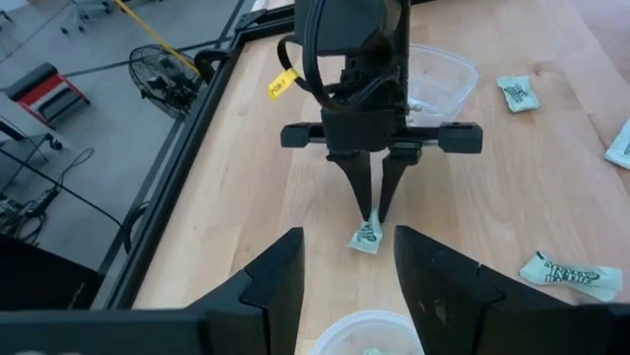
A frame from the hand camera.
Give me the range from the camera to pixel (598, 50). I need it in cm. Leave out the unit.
37.4

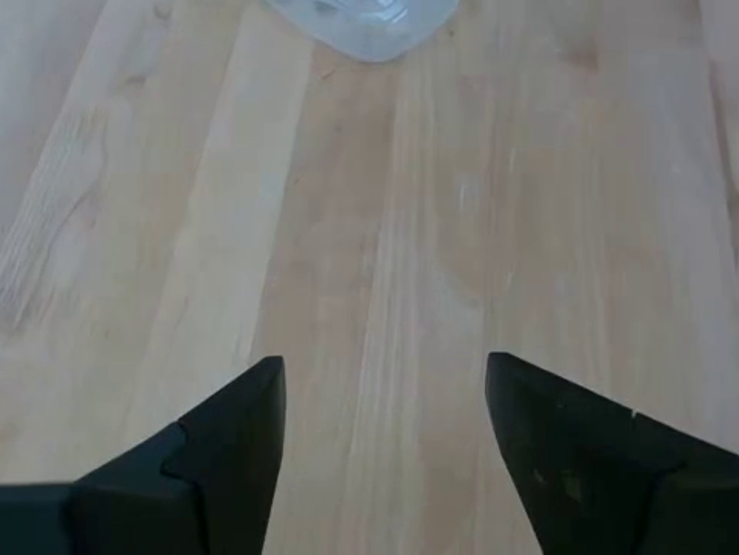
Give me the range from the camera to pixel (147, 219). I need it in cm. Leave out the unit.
23.3

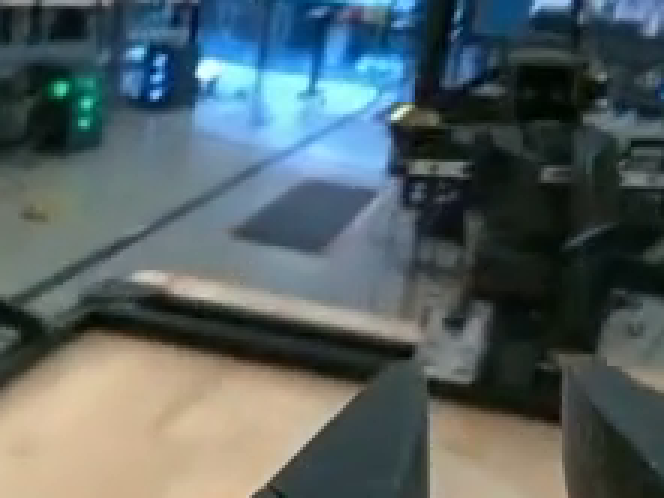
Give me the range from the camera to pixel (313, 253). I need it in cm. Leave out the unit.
444.6

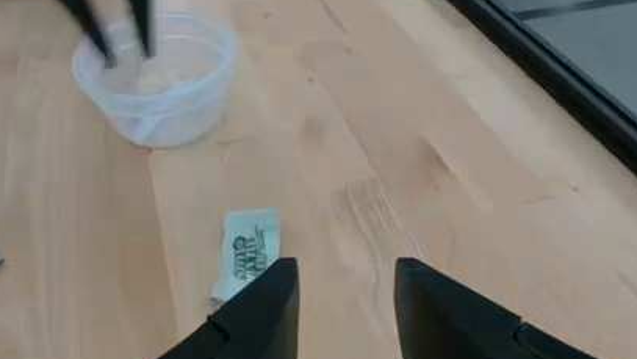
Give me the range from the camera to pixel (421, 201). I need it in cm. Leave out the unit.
31.6

